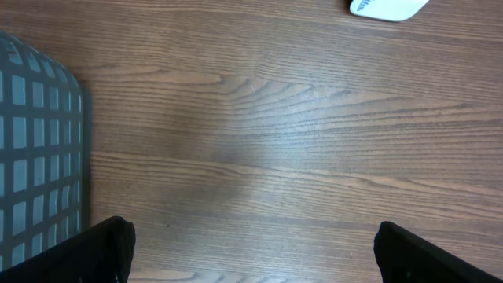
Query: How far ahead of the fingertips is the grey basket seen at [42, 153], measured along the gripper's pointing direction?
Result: 13.6cm
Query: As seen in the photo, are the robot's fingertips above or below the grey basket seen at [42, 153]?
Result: below
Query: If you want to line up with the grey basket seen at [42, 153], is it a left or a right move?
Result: left
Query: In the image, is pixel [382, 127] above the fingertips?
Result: yes
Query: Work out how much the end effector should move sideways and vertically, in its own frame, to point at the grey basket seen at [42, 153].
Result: left 19.6cm, down 4.1cm
